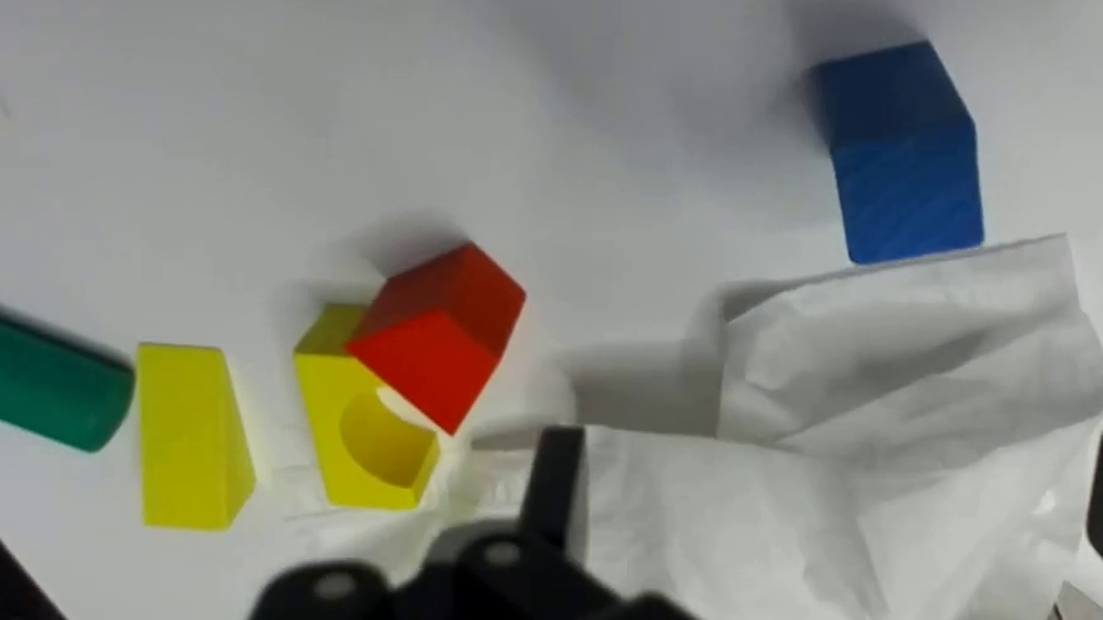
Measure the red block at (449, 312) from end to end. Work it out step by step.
Real size ≈ 4.8 cm
Opposite edges: (396, 393), (487, 256)
Size in pixels = √((487 - 396)² + (393 - 256)²) = 164 px
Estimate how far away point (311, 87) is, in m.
0.255
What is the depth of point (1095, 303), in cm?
27.5
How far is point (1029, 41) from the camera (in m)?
0.235
